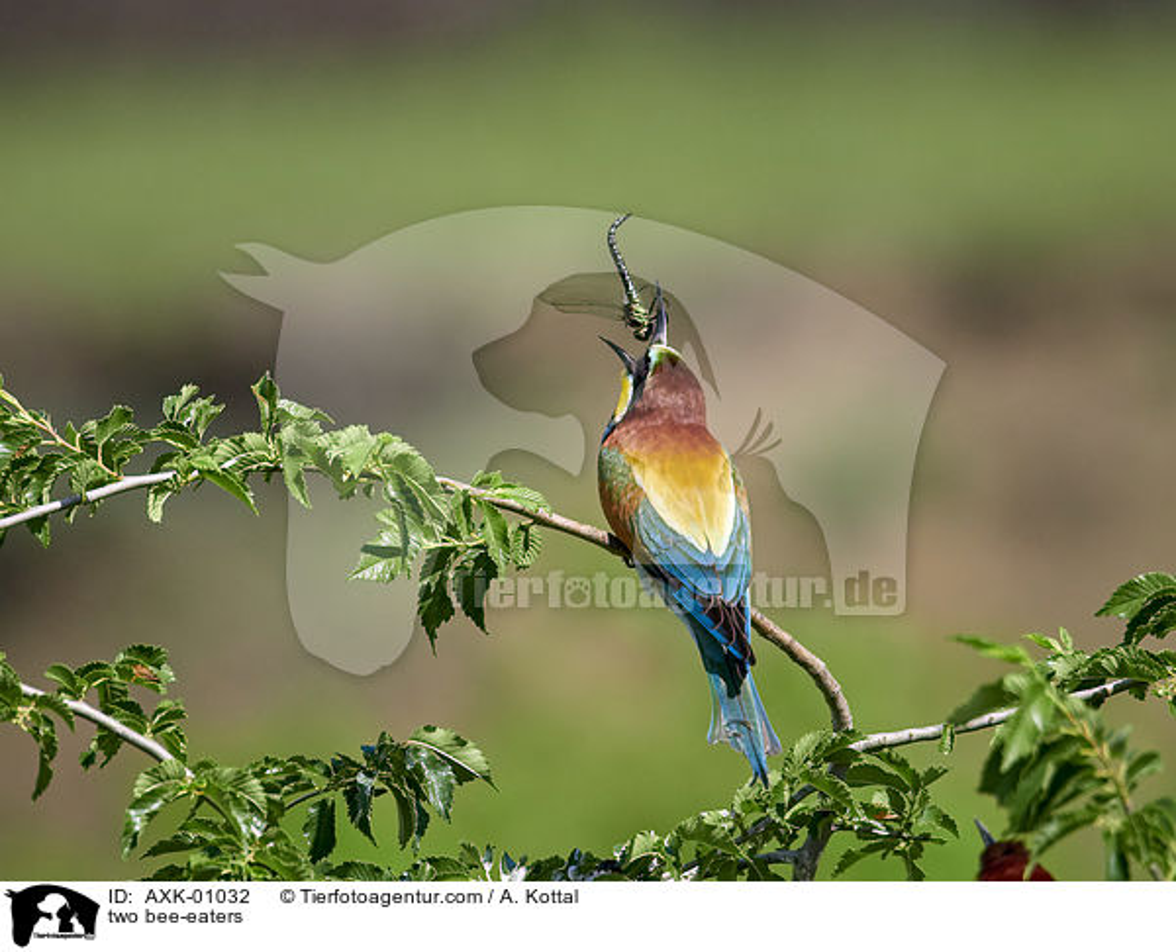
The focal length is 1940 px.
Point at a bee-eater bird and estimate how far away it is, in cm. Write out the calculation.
Pixel: (688, 529)
Edges: (657, 294), (763, 780)
Size in the image = sqrt((763 - 657)**2 + (780 - 294)**2) = 497 px
Physical size ~ 25.0 cm
Distance from the camera = focal length * physical size / size in the image = 1940 * 25.0 / 497 = 97.6 cm
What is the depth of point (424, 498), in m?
0.76
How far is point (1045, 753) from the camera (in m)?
0.62
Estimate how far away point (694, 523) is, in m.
0.96
